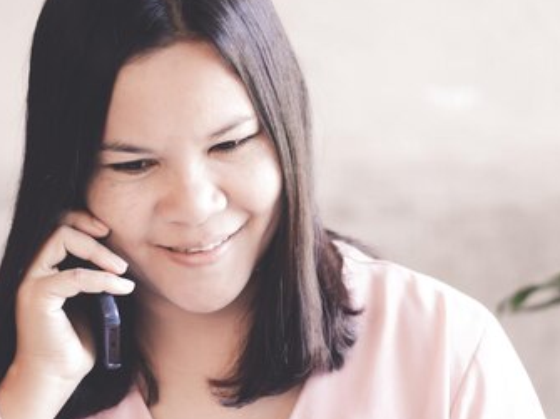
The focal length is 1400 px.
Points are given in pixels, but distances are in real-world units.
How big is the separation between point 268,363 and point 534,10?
5.01ft

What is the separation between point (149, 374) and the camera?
1.68 meters

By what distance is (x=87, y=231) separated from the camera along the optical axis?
5.34ft

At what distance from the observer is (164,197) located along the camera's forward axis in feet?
4.97

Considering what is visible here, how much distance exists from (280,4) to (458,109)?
0.44 metres

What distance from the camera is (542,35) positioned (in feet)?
9.61

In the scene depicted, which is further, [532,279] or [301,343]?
[532,279]

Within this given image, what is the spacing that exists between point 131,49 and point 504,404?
58cm

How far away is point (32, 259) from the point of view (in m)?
1.63

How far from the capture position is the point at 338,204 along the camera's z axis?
301cm

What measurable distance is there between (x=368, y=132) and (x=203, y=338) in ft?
4.37

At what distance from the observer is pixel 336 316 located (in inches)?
65.4

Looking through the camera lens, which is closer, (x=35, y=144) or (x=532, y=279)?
(x=35, y=144)

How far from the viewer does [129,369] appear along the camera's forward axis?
5.51 ft

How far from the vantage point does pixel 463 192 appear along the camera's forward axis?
298 centimetres

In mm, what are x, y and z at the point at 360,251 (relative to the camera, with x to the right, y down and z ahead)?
(104, 54, 1826)

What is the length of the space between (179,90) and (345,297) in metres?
0.38

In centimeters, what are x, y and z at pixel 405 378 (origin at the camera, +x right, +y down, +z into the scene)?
(15, 20, 164)

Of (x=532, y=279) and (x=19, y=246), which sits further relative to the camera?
(x=532, y=279)

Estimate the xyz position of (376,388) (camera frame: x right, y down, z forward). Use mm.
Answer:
(112, 207, 1627)

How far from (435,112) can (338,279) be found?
1.31 m
